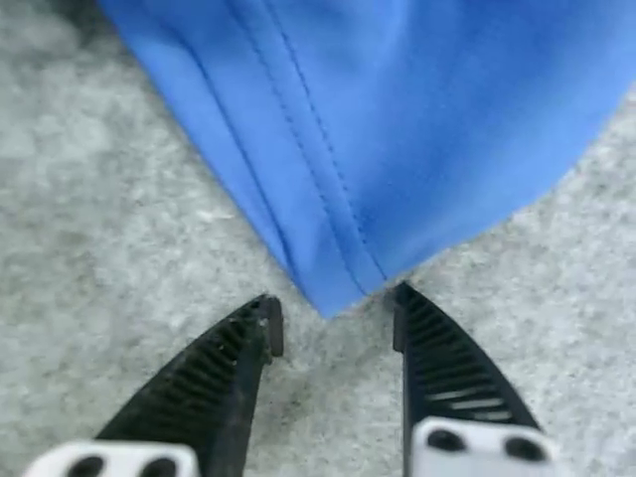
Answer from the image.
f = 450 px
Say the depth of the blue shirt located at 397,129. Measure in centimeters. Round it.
10
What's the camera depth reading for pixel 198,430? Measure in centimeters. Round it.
8
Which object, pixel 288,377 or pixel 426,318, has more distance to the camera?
pixel 288,377
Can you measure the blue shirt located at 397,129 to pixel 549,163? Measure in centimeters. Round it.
3
